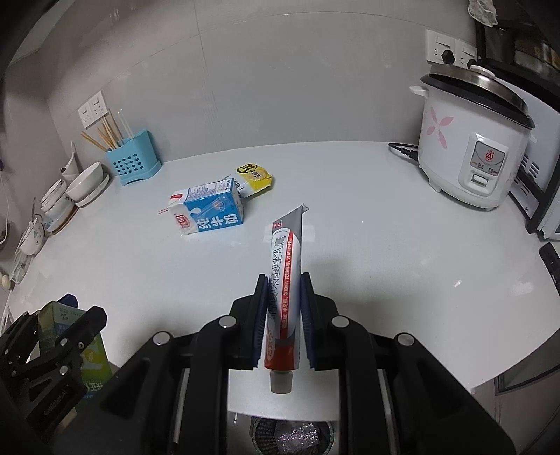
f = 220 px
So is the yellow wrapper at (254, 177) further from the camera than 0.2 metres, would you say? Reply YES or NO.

YES

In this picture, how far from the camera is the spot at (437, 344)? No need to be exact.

Maybe 0.17 metres.

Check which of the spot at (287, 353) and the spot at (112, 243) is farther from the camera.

It's the spot at (112, 243).

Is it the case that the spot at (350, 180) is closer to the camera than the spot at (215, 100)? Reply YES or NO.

YES

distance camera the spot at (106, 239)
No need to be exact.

Roughly 0.37 metres from the viewpoint.

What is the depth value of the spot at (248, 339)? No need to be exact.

Its depth is about 0.07 metres.

